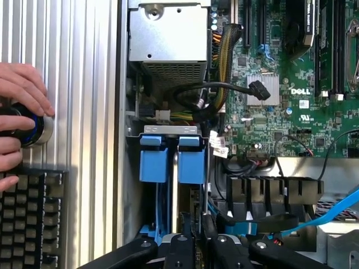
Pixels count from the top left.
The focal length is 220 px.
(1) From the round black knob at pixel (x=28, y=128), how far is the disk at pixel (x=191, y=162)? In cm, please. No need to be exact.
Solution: Roughly 26 cm.
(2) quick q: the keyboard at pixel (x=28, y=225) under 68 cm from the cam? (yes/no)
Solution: Yes.
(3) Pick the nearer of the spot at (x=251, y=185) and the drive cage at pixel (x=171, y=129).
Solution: The drive cage at pixel (x=171, y=129).
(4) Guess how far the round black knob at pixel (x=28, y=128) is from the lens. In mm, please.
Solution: Roughly 311 mm.
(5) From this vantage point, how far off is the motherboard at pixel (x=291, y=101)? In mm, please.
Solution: Roughly 313 mm.
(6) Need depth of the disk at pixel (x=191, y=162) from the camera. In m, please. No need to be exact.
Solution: Roughly 0.18 m.
